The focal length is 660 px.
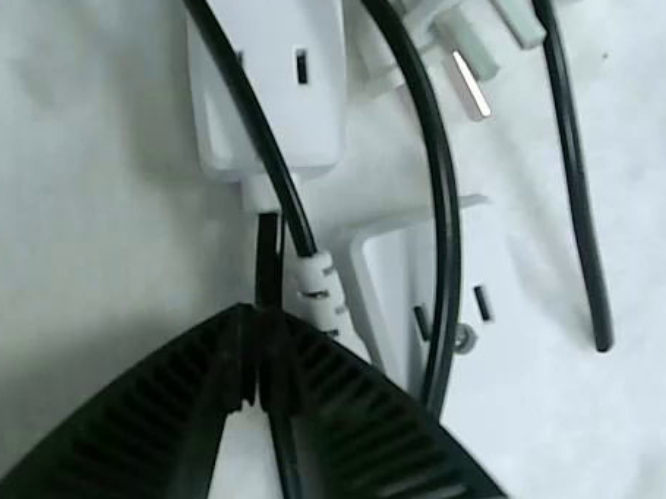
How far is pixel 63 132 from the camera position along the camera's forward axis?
132mm

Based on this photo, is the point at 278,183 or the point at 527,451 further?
the point at 527,451

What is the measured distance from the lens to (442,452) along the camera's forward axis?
9.1cm

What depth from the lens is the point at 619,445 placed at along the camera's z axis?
0.15 meters

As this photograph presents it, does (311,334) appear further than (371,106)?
No

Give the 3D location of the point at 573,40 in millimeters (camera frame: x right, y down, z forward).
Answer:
(53, -46, 149)

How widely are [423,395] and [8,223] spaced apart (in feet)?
0.29

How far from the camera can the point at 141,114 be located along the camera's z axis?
0.443 feet

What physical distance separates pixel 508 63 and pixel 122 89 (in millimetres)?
83

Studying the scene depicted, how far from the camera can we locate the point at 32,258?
0.427 feet

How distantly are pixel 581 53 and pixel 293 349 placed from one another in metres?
0.09

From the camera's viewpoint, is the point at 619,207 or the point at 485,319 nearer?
the point at 485,319

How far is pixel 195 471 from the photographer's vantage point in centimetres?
9.8

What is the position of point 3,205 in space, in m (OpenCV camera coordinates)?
(-0.066, -0.009, 0.130)

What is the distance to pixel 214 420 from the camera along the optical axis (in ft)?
0.35

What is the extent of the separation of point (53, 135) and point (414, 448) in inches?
3.70

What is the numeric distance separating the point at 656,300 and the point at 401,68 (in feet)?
0.27

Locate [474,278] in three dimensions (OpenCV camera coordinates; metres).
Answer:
(0.026, 0.005, 0.121)

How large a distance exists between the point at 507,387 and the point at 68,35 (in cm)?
11.8

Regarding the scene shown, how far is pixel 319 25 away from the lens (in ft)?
0.40

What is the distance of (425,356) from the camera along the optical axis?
0.403 feet
